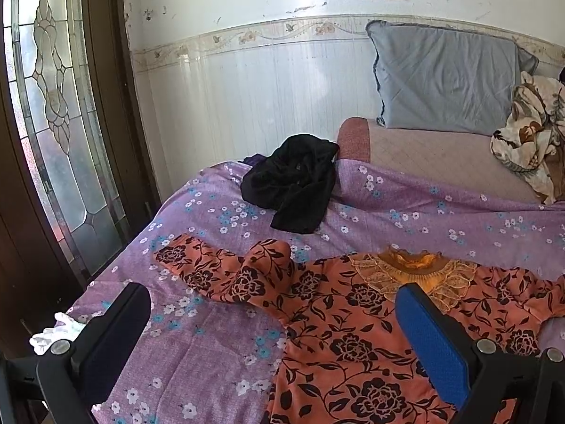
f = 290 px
Operator: Before the grasp: does the black garment at (x=294, y=182) fit within a 10 cm grip aperture? Answer yes or no.
Robot: no
Operator: The lilac flowered sheet at (x=184, y=405) and the beige mattress at (x=459, y=159): which is further from the camera?
Robot: the beige mattress
